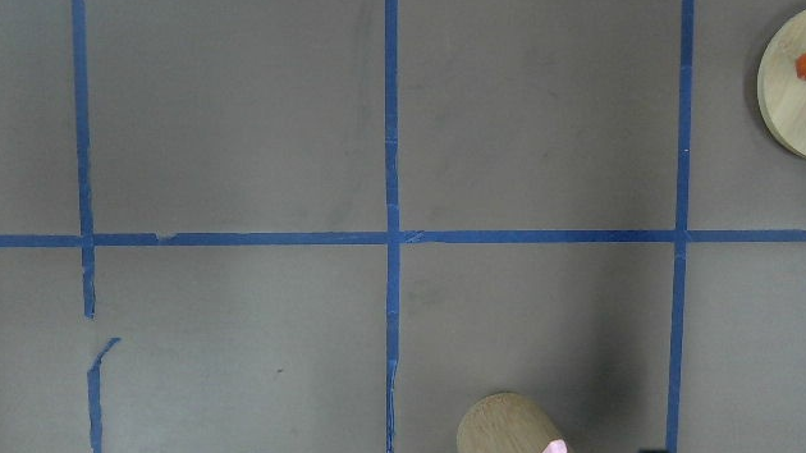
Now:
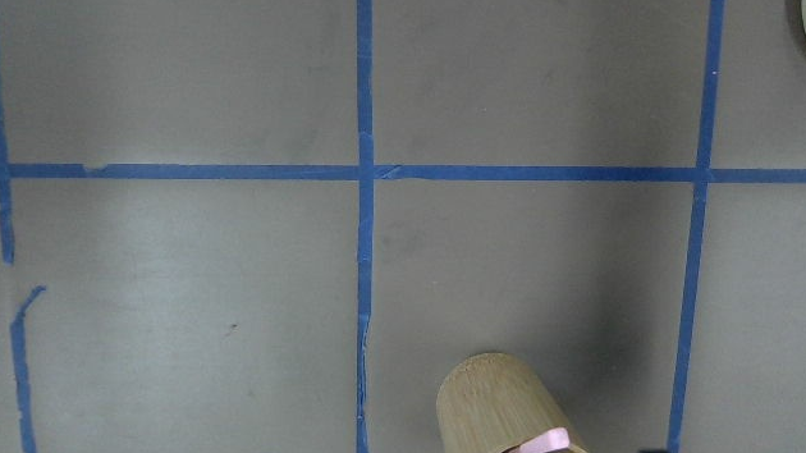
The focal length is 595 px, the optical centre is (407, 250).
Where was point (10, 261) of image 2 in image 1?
[91, 316]
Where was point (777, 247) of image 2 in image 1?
[751, 297]
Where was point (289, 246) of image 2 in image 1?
[328, 301]
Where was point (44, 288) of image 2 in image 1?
[118, 339]
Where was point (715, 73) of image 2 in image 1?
[687, 151]
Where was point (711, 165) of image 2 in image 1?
[689, 228]
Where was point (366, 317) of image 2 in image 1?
[394, 362]
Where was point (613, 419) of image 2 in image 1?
[614, 452]
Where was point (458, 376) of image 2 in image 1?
[475, 414]
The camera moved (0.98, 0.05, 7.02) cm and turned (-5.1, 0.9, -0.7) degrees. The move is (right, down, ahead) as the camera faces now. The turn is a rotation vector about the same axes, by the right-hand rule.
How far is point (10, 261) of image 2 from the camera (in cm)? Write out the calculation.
Match in image 1: (91, 316)
Lens distortion: small
With the camera's turn undone = (91, 316) rotated by (5.1, -0.9, 0.7) degrees = (80, 259)
Parallax in x = 80 - 10 = 70 px
Pixels from centre = 80 - 407 = -327 px
Depth = (focal length * move right - pixels from centre * move ahead) / parallax = (595 * 0.98 - (-327) * 7.02) / 70 = (583.1 - (-2295.54)) / 70 = 2878.64 / 70 = 41.1 cm
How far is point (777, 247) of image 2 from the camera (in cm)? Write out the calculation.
Match in image 1: (751, 297)
Lens distortion: small
With the camera's turn undone = (751, 297) rotated by (5.1, -0.9, 0.7) degrees = (737, 248)
Parallax in x = 737 - 777 = -40 px
Pixels from centre = 737 - 407 = 330 px
Depth = (focal length * move right - pixels from centre * move ahead) / parallax = (595 * 0.98 - 330 * 7.02) / (-40) = (583.1 - 2316.6) / (-40) = -1733.5 / (-40) = 43.3 cm
